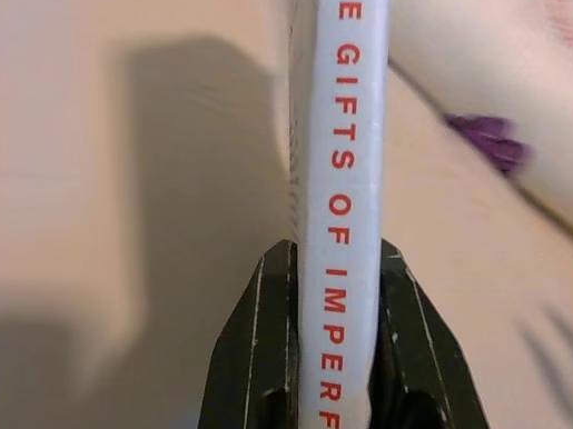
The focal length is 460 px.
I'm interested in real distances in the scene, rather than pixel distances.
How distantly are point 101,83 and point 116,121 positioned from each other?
22 mm

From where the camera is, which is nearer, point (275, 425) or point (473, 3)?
point (275, 425)

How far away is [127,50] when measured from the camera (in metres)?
0.22

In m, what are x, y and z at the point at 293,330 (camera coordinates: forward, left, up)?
(0.070, -0.001, -0.018)

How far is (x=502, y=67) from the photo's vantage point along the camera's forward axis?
1.176 feet

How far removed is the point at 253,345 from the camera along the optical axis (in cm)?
6.7

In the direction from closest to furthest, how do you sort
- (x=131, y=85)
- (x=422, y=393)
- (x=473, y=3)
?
(x=422, y=393), (x=131, y=85), (x=473, y=3)

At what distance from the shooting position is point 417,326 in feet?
0.23

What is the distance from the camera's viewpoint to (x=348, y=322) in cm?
6.7

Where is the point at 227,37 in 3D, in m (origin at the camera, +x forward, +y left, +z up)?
(0.271, 0.035, 0.106)

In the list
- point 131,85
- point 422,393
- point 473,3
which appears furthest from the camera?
point 473,3

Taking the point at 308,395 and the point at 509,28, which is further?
the point at 509,28

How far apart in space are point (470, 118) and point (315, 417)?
0.38 m

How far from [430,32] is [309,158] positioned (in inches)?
13.79

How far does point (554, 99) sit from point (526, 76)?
29 millimetres

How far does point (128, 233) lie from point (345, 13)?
5.21 inches

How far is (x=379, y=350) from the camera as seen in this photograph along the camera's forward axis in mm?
69

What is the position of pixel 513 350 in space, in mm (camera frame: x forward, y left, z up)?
(273, -138, -83)

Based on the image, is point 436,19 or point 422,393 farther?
point 436,19

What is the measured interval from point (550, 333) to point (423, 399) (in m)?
0.30

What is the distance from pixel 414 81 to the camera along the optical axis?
1.288 feet

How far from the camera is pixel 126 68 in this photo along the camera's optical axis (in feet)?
0.71

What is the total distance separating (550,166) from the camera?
38.1cm
